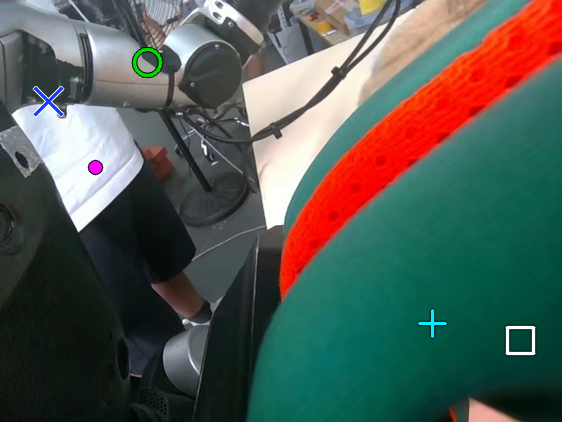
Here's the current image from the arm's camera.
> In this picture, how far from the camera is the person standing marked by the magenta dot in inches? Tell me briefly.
Estimated at 20.9 inches.
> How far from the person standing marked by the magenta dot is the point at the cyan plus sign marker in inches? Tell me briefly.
The distance is about 22.6 inches.
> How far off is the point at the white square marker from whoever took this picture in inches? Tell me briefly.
It's roughly 1.7 inches from the lens.
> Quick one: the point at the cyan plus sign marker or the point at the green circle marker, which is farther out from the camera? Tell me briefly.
The point at the green circle marker is the more distant one.
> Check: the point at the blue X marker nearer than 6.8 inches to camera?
No
